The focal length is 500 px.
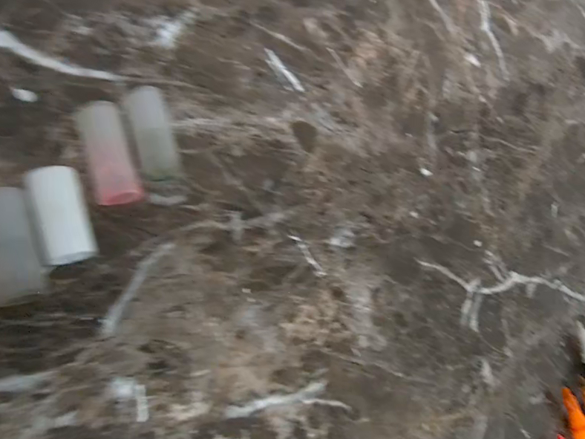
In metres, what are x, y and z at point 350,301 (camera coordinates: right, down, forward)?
(0.031, 0.040, 0.255)

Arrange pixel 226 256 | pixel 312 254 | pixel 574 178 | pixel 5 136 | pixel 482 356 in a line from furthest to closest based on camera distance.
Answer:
pixel 574 178
pixel 482 356
pixel 312 254
pixel 226 256
pixel 5 136

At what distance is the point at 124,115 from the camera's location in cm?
21.8

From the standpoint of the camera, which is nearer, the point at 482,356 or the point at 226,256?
the point at 226,256

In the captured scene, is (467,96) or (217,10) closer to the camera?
(217,10)

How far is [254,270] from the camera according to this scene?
0.777ft

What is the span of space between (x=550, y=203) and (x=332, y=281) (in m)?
0.21

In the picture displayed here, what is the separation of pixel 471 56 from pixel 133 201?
26.9 cm

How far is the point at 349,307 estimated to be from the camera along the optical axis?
0.831 ft

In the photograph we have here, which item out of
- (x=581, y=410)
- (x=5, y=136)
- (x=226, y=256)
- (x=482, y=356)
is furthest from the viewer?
(x=581, y=410)

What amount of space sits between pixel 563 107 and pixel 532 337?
0.21 m

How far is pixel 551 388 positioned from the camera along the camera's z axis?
307 mm

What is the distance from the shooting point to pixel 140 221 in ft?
0.72

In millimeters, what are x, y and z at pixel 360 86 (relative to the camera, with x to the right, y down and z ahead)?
(43, -75, 300)

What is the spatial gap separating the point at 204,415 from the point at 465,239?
0.603 ft

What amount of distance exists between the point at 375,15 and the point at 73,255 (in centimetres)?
22.8

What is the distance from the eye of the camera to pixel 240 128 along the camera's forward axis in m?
0.25

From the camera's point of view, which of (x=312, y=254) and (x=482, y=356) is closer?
(x=312, y=254)

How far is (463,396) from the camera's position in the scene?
10.68 inches

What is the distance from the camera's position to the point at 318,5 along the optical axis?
302 mm

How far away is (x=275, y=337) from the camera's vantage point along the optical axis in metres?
0.23

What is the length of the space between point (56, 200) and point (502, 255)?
0.26m

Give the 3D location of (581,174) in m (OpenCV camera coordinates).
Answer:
(0.253, -0.037, 0.396)
